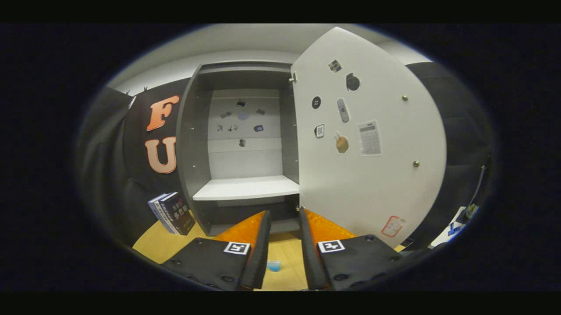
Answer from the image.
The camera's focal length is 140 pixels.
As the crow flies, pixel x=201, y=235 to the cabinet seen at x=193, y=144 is 48.8 centimeters.
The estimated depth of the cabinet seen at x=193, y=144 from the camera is 43.9 centimeters.
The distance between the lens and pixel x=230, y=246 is 6.7 centimeters.
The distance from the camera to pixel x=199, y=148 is 50.7 centimeters.
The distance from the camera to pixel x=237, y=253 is 6.2 centimeters.
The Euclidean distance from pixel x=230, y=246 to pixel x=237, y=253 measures 0.8 centimeters.
